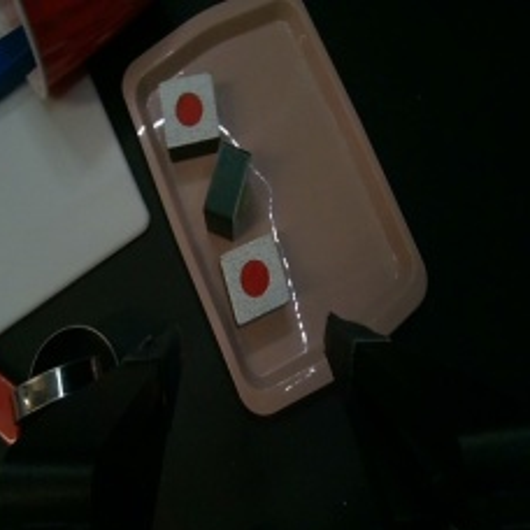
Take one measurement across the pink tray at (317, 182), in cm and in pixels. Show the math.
True size ~ 15.1 cm
Edges: (178, 238), (373, 152)
Apparent size = sqrt((373 - 178)**2 + (238 - 152)**2) = 213 px
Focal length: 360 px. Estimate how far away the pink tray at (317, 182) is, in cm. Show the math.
Distance from the camera = focal length * true size / apparent size = 360 * 15.1 / 213 = 25.5 cm
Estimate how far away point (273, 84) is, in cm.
27.6
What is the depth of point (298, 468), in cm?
24.2
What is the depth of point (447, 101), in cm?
28.4
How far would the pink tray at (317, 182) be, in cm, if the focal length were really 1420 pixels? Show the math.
Distance from the camera = focal length * true size / apparent size = 1420 * 15.1 / 213 = 100.7 cm
